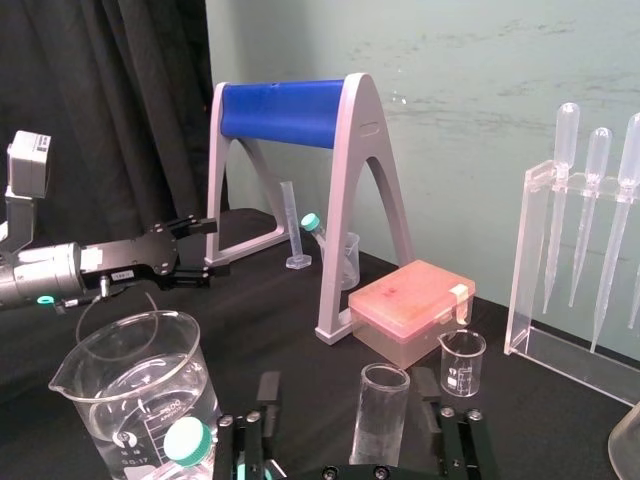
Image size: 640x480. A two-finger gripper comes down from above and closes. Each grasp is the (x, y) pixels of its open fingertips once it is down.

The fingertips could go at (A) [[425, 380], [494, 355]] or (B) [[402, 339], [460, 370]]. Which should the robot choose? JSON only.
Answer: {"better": "A", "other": "slips"}

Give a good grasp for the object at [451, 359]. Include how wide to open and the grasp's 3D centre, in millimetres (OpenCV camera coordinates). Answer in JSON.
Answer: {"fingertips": [[425, 362], [496, 372]], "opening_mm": 62, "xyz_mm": [126, 112, 362]}

